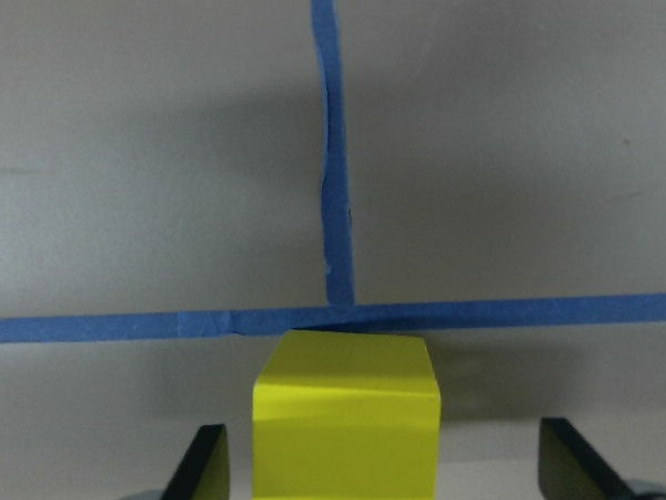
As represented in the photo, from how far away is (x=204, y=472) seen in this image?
12.3 cm

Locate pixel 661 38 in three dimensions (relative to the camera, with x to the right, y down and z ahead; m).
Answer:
(0.107, -0.069, 0.164)

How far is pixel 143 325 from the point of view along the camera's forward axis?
19.3 centimetres

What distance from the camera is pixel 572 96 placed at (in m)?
0.169

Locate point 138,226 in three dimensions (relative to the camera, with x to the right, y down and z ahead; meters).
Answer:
(-0.071, -0.008, 0.188)

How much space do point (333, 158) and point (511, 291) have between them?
0.078 meters

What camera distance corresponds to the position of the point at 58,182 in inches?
7.44

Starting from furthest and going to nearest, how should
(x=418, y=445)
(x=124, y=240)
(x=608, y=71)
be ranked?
(x=124, y=240) > (x=608, y=71) > (x=418, y=445)

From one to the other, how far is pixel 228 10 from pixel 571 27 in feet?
0.376

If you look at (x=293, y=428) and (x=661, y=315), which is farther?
(x=661, y=315)

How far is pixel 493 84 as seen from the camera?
171 millimetres

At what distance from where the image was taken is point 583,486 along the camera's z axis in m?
0.117

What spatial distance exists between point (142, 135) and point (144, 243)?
0.039 metres

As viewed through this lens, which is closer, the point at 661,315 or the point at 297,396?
the point at 297,396

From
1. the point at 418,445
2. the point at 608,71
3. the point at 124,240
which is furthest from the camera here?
the point at 124,240

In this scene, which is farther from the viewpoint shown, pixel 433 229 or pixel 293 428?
pixel 433 229

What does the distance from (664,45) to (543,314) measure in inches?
3.80

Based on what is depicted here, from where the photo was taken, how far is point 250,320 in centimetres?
18.9

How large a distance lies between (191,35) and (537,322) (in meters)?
0.157

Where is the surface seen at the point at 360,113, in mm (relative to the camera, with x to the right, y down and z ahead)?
(9, -47, 176)

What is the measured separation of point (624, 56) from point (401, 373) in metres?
0.126

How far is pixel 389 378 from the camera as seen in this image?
14.3cm

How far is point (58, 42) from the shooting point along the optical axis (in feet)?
0.598
